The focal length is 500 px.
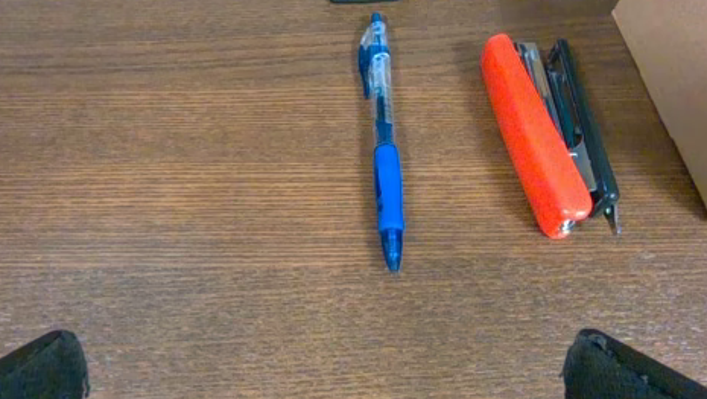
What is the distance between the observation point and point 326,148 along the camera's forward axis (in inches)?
9.18

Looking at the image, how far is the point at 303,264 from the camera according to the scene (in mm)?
206

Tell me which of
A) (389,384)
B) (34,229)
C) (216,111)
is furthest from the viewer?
(216,111)

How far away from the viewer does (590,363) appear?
0.090 metres

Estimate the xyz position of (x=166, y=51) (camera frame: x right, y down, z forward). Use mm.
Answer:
(-101, -80, 258)

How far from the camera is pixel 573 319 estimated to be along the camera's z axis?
0.200 metres

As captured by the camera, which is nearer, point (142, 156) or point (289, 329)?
point (289, 329)

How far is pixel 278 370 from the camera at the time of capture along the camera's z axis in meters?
0.186

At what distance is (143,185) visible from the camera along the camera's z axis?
8.66 inches

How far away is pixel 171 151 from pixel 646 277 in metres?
0.215

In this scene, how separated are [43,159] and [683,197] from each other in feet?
0.970

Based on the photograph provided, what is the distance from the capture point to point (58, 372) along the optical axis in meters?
0.086

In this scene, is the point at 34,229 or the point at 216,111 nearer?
the point at 34,229

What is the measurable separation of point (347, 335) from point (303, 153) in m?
0.086

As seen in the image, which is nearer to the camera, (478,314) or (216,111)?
(478,314)

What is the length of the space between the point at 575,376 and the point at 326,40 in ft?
0.708

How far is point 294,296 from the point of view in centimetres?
20.0

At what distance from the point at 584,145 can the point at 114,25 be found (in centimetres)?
25.0

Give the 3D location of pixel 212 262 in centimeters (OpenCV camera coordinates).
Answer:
(-5.9, 2.6, 20.5)

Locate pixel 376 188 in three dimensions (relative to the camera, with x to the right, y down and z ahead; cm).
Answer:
(1.0, -0.5, 21.5)

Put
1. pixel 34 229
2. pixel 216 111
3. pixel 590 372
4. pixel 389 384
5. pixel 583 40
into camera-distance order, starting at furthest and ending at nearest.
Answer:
pixel 583 40 → pixel 216 111 → pixel 34 229 → pixel 389 384 → pixel 590 372

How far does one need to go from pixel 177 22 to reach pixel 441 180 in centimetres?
17.1

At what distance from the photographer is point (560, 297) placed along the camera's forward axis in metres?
0.204
